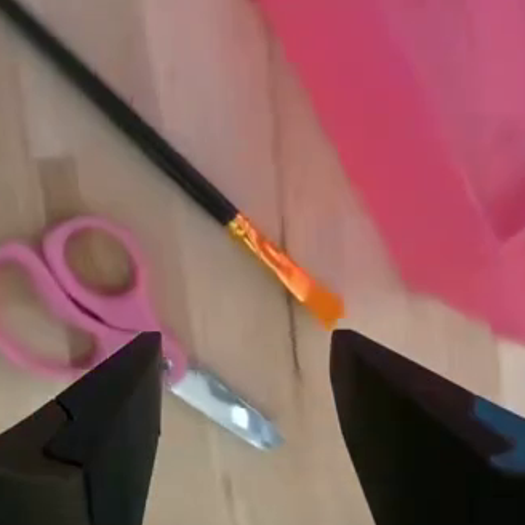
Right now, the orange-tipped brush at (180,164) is 9.2 cm from the gripper tips.
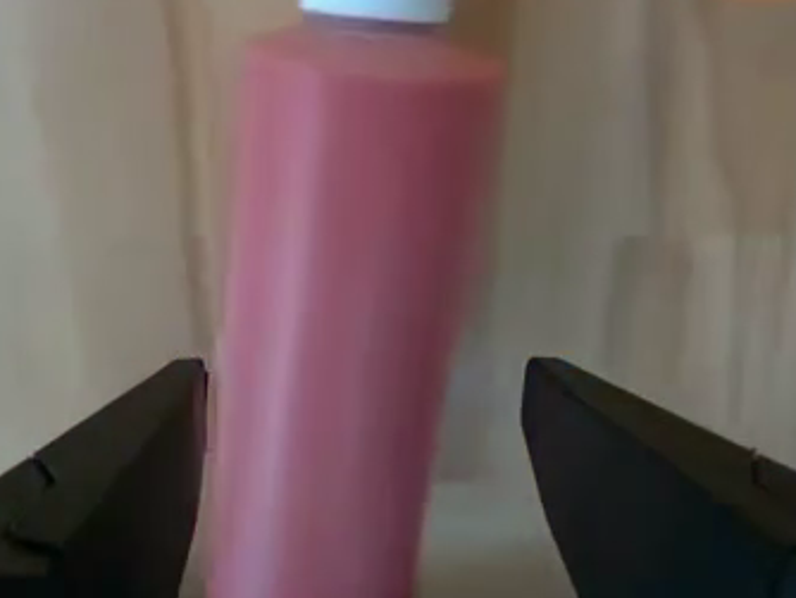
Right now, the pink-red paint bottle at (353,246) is 3.5 cm from the gripper tips.
